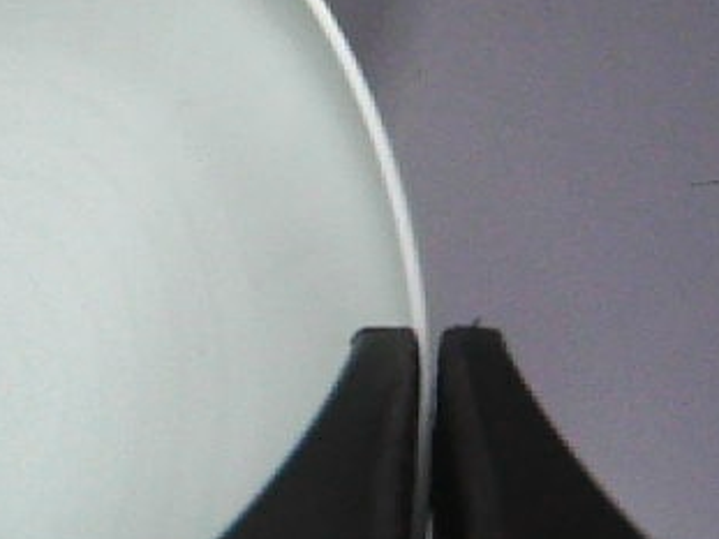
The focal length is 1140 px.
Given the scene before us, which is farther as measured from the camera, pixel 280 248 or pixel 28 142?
pixel 28 142

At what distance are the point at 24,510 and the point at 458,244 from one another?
1.20 meters

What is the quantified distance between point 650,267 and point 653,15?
0.46 m

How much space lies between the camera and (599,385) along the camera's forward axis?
1236 mm

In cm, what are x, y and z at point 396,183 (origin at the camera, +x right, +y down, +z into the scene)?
(0.4, -1.0, 13.3)

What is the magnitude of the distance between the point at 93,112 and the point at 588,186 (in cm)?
127.3

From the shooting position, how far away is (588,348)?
49.77 inches

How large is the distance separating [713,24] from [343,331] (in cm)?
156.1

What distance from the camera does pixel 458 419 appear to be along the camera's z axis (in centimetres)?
9.8

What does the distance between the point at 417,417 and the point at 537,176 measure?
134.3 centimetres

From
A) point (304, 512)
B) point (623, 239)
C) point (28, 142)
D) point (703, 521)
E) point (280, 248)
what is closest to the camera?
point (304, 512)

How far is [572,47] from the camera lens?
5.131 ft

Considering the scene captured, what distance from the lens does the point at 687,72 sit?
1.52m

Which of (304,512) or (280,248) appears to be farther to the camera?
(280,248)

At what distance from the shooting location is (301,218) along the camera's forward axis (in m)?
0.15

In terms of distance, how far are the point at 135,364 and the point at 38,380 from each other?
0.059ft

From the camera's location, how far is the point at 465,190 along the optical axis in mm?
1411

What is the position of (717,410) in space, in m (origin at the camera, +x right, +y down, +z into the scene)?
(0.376, 0.148, 1.211)

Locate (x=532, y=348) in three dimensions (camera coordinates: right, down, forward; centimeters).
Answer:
(18.9, 8.6, 126.8)

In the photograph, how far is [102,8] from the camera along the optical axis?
176mm

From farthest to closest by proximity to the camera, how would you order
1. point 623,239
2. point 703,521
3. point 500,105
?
point 500,105 → point 623,239 → point 703,521

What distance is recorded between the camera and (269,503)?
0.274 feet

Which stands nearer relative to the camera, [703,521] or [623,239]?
[703,521]
